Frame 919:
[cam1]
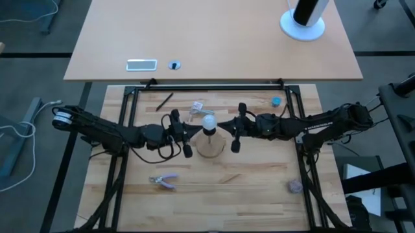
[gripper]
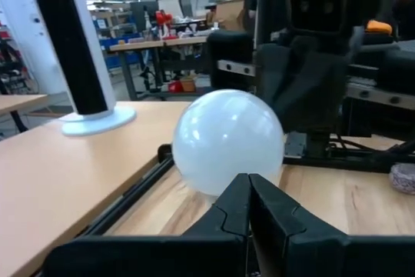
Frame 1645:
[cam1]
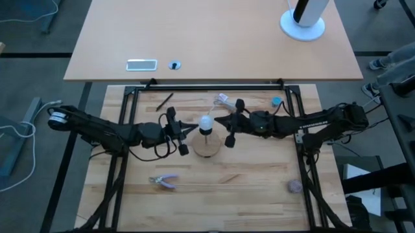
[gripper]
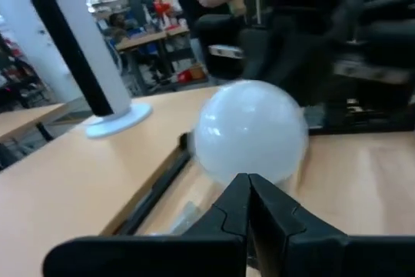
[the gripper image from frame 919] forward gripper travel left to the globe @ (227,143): 0.014 m
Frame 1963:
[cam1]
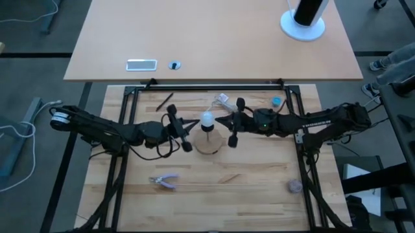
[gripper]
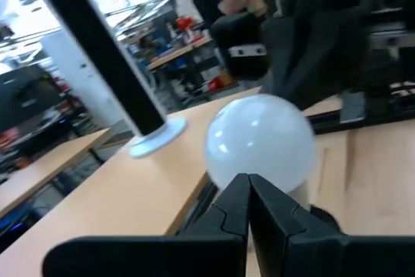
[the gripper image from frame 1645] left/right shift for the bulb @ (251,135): right by 0.002 m
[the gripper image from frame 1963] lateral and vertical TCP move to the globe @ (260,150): right by 0.006 m, up by 0.011 m
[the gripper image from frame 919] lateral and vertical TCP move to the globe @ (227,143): left by 0.009 m, up by 0.014 m
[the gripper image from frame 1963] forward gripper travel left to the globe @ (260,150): 0.012 m
